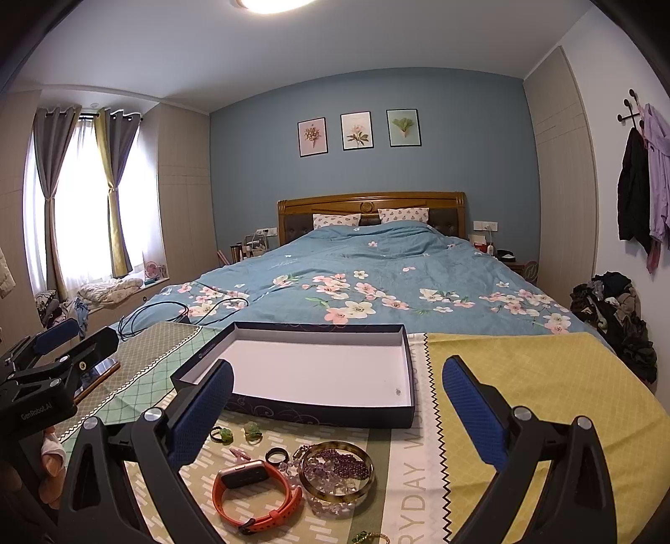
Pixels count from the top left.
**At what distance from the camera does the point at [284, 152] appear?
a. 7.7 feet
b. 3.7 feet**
a.

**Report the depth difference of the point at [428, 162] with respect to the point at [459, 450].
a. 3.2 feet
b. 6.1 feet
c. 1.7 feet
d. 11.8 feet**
b.

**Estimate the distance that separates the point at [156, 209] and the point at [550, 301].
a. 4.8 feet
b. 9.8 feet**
b.

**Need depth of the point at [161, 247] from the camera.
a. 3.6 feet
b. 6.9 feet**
b.

